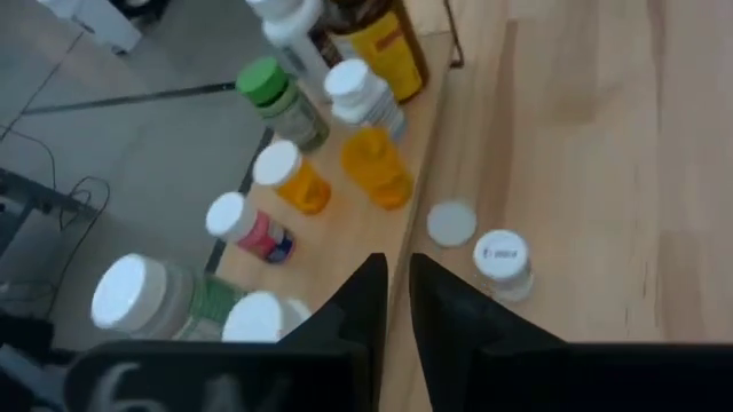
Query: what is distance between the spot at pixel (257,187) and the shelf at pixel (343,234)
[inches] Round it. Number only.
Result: 5
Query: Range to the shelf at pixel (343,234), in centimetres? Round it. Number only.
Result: 34
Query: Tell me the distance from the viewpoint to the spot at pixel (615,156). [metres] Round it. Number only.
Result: 0.31
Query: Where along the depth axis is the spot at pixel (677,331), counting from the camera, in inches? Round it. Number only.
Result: 10
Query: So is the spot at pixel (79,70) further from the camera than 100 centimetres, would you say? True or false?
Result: true
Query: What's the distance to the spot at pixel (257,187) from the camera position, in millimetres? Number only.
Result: 413
